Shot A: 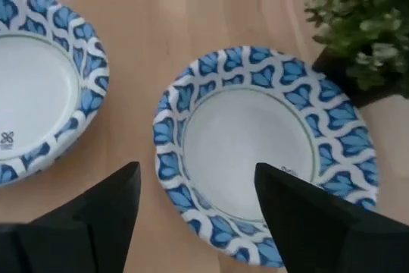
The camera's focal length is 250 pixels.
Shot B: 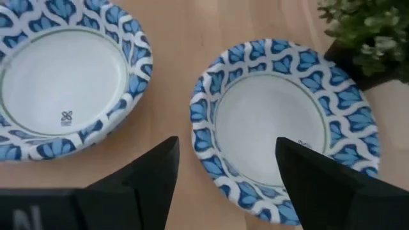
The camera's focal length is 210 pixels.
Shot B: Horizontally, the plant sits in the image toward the right.
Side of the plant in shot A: right.
